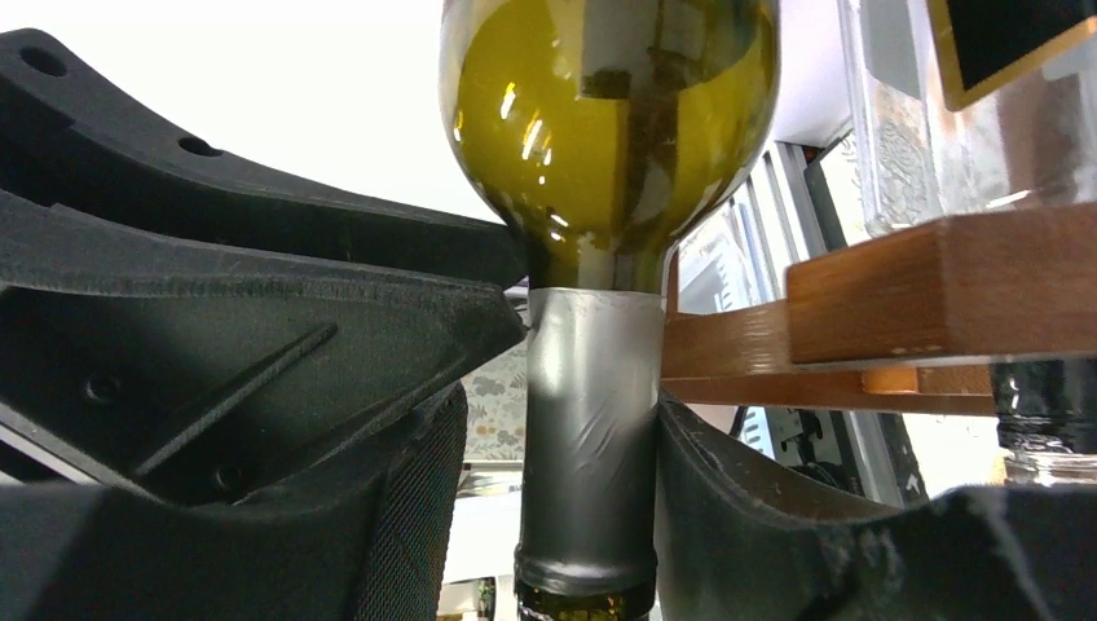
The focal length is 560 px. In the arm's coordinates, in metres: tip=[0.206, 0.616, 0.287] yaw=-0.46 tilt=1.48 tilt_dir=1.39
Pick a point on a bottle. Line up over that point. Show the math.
Bottle: pixel (607, 97)
Going straight down, the gripper lands at: (952, 418)
Error right in the picture ≈ 0.071 m, after correcting for the viewing angle (in raw pixels, the point is left of the landing spot)
Error up in the picture ≈ 0.030 m
Picture right, in the arm's axes = (cos(yaw), sin(yaw)) = (cos(-0.46), sin(-0.46)) = (0.896, -0.444)
Picture up, in the arm's axes = (-sin(yaw), cos(yaw)) = (0.444, 0.896)
Move = error right · picture right + error up · picture up = 0.071 · (0.896, -0.444) + 0.030 · (0.444, 0.896) = (0.077, -0.005) m
Goal = tip + move = (0.206, 0.616) + (0.077, -0.005) = (0.283, 0.611) m
Length of the move = √(0.077² + (-0.005)²) = 0.077 m
Lined up before the move (within 0.02 m)? 0.077 ≥ 0.02, so no
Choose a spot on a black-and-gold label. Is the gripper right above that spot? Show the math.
Black-and-gold label: pixel (995, 35)
Going straight down, the gripper lands at: (952, 418)
Error right in the picture ≈ 0.079 m
Error up in the picture ≈ 0.074 m
Picture right, in the arm's axes = (cos(yaw), sin(yaw)) = (cos(-0.46), sin(-0.46)) = (0.896, -0.444)
Picture up, in the arm's axes = (-sin(yaw), cos(yaw)) = (0.444, 0.896)
Move = error right · picture right + error up · picture up = 0.079 · (0.896, -0.444) + 0.074 · (0.444, 0.896) = (0.104, 0.031) m
Goal = tip + move = (0.206, 0.616) + (0.104, 0.031) = (0.310, 0.647) m
Length of the move = √(0.104² + 0.031²) = 0.109 m
Lined up (within 0.02 m)? 0.109 ≥ 0.02, so no
